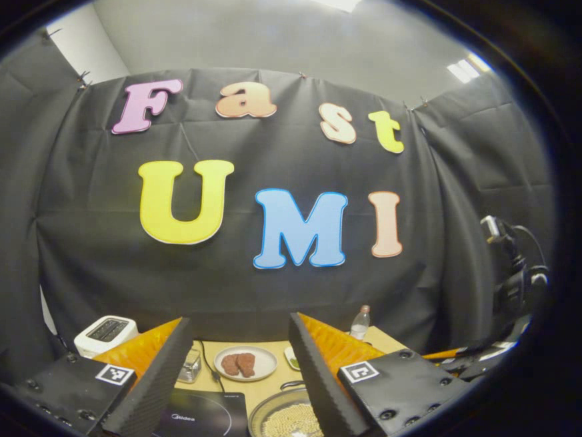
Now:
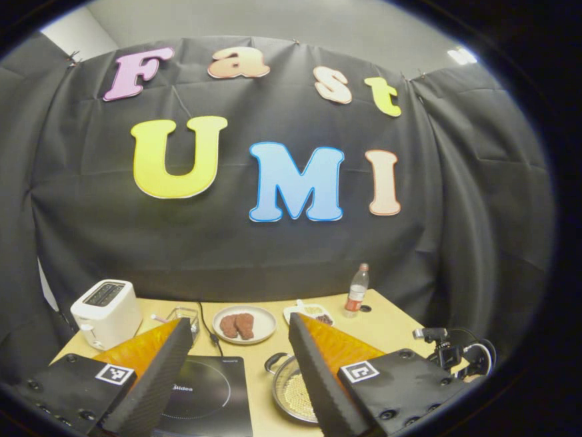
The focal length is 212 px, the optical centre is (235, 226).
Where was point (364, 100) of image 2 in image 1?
[368, 138]
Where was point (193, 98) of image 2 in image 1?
[200, 138]
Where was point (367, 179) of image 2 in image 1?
[370, 223]
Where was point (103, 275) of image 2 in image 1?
[106, 311]
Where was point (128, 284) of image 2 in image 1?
[131, 322]
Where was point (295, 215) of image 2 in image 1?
[298, 261]
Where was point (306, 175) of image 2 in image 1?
[310, 222]
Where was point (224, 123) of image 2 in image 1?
[230, 168]
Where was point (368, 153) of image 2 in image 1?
[371, 196]
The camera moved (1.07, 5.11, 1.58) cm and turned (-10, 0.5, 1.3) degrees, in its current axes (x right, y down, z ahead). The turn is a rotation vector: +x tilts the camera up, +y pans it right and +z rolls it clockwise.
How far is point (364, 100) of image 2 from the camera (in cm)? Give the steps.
In image 1: (368, 138)
Lens distortion: too large to triangulate
Depth ≈ 64.5 cm
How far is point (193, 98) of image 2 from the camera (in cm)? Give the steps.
In image 1: (200, 138)
Lens distortion: too large to triangulate
Depth ≈ 65.1 cm
